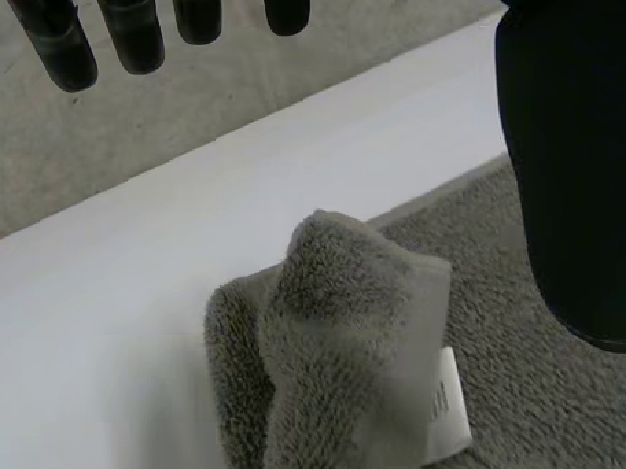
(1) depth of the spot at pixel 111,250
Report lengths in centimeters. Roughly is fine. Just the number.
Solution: 47
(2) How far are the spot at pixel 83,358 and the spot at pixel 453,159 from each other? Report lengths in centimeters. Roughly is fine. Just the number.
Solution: 31
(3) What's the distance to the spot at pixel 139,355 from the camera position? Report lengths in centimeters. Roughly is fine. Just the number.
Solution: 34
